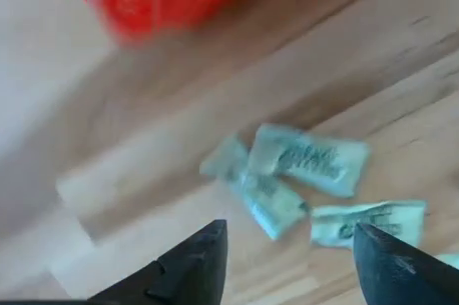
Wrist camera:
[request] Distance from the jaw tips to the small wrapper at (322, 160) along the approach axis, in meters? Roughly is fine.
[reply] 0.07 meters
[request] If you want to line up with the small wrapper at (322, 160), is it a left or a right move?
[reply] right
